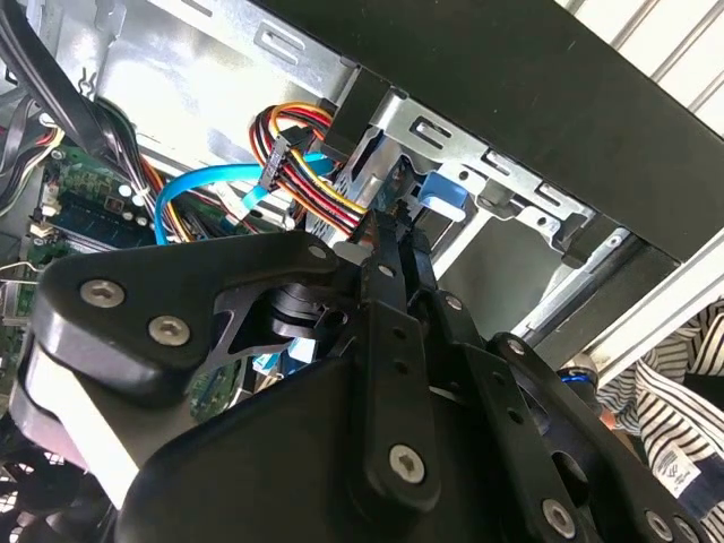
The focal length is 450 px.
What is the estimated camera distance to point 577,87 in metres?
0.117

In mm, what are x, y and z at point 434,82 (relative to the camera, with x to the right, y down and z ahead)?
(19, -48, 114)

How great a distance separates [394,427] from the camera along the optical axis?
0.068 m

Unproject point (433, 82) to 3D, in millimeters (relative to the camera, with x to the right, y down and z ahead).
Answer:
(19, -48, 114)

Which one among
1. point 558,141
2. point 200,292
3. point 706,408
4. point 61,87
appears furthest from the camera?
point 706,408

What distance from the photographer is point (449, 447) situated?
0.079 metres

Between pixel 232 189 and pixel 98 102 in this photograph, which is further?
pixel 232 189

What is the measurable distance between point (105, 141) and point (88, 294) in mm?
164

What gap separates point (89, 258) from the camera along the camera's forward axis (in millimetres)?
76

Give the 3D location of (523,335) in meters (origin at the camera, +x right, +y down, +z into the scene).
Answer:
(0.066, 0.026, 0.180)

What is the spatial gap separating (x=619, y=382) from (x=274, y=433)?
2.745ft

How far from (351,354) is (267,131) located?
9.7cm

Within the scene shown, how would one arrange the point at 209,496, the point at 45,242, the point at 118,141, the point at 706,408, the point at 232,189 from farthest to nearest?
the point at 706,408 > the point at 45,242 > the point at 232,189 > the point at 118,141 > the point at 209,496

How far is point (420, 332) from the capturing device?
0.312ft

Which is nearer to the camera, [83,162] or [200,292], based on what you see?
[200,292]

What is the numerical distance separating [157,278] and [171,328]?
0.040 feet

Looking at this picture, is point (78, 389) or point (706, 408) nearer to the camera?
point (78, 389)

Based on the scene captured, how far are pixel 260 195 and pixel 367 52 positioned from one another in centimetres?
14.5

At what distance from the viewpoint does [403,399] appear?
0.245 ft

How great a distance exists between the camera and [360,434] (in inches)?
2.63

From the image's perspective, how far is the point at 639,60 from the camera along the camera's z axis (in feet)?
0.931

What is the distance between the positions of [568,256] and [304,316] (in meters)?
0.098

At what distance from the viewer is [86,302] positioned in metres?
0.068
